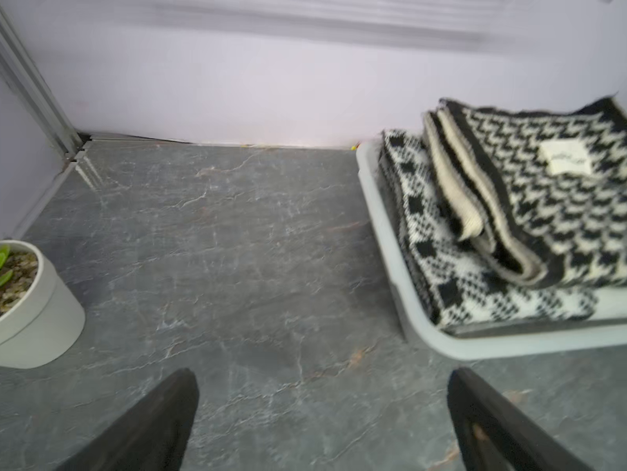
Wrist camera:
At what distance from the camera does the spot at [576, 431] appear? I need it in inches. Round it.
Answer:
The depth is 10 in.
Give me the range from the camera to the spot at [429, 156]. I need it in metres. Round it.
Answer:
Close to 0.29 m.
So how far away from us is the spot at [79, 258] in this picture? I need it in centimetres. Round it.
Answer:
The spot at [79, 258] sits about 33 cm away.
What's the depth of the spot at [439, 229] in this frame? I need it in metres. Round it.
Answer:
Around 0.25 m.
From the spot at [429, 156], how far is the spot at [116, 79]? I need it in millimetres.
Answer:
Close to 481 mm.
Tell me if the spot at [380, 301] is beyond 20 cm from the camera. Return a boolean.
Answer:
True
